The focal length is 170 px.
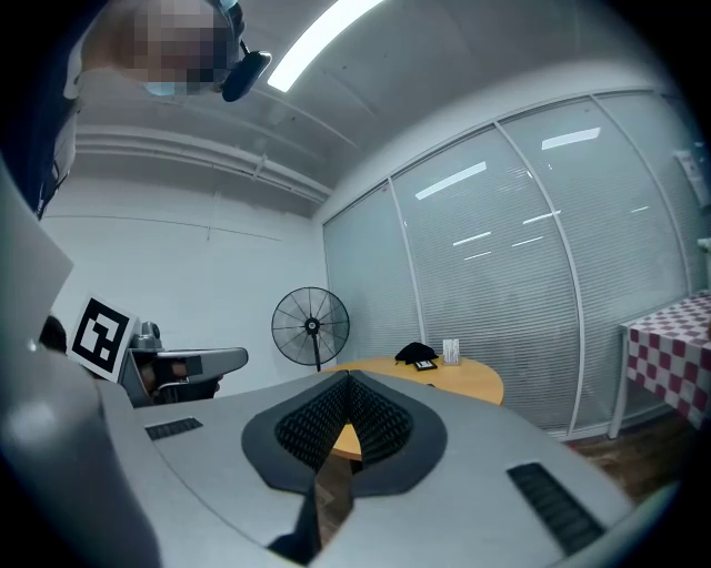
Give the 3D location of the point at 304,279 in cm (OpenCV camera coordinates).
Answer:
(-64.1, -7.7, 201.3)

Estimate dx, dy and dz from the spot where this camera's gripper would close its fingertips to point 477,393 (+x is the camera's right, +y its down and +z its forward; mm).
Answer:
(413, 313, 331)

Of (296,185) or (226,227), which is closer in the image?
(226,227)

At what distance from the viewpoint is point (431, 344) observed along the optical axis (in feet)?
3.84

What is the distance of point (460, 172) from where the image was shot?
3.383 ft

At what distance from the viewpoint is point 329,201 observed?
2079mm

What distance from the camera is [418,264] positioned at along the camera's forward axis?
4.204 feet

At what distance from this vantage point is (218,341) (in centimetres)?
120.4

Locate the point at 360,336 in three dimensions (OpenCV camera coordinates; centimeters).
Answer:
(3.5, 51.9, 164.6)

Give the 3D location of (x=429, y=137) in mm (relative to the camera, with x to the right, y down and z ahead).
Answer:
(660, -1357, 1163)

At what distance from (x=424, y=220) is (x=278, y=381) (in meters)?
2.02

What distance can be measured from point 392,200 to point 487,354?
147.8cm

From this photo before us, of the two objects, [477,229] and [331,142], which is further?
[331,142]

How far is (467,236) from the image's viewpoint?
1.03 m

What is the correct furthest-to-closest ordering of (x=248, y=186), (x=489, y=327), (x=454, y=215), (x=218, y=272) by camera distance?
(x=248, y=186), (x=218, y=272), (x=454, y=215), (x=489, y=327)

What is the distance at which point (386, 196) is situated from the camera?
151.6 centimetres

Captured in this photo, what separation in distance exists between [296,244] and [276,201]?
67.2 centimetres

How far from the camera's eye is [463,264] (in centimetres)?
104.7

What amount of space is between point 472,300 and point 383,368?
74.0 cm

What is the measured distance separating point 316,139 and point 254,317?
2513mm

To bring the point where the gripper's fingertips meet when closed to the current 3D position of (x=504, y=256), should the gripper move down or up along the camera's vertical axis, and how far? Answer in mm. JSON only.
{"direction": "up", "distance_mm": 235}

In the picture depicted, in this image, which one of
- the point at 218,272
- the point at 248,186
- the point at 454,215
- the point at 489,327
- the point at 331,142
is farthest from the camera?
the point at 331,142

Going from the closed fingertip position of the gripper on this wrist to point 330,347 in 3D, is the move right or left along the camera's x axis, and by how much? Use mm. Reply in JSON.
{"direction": "left", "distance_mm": 255}

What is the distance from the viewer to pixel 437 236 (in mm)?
1181

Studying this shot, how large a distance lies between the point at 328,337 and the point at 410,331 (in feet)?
2.63

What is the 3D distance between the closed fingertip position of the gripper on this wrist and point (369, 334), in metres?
1.53

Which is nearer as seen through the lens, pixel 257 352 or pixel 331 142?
pixel 257 352
